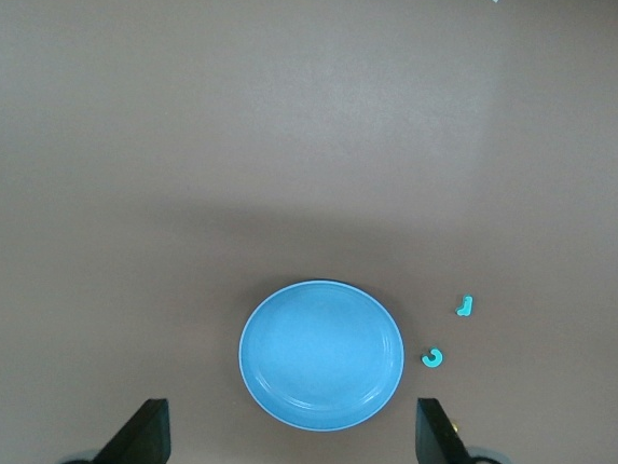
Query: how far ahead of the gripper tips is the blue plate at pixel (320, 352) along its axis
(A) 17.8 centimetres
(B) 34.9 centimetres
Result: (B) 34.9 centimetres
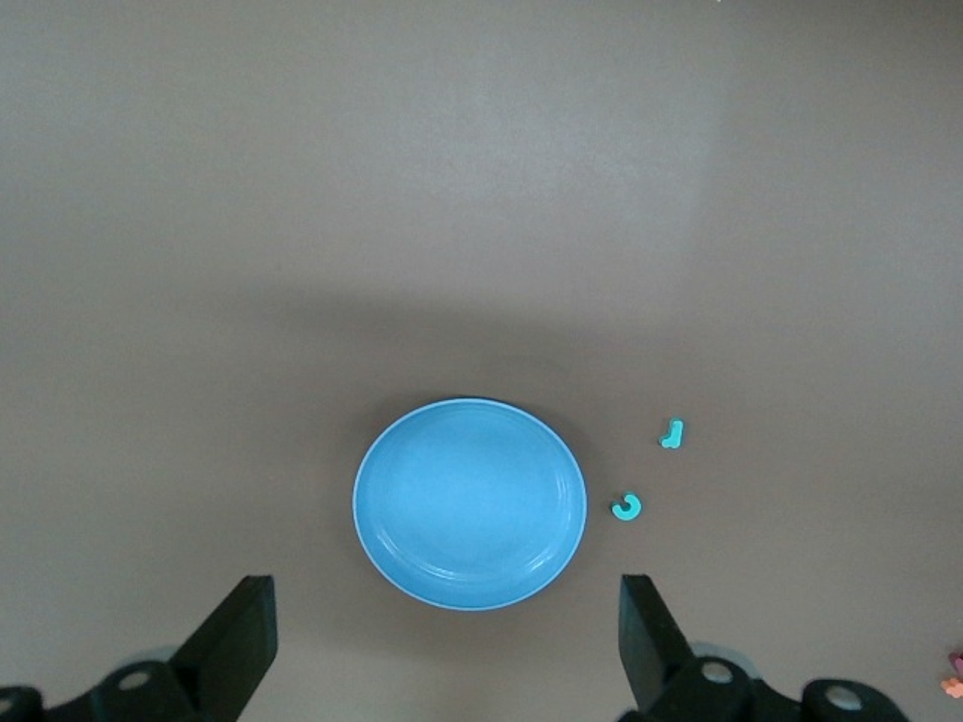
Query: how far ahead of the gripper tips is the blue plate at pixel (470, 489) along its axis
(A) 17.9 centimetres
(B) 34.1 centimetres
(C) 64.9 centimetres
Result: (B) 34.1 centimetres
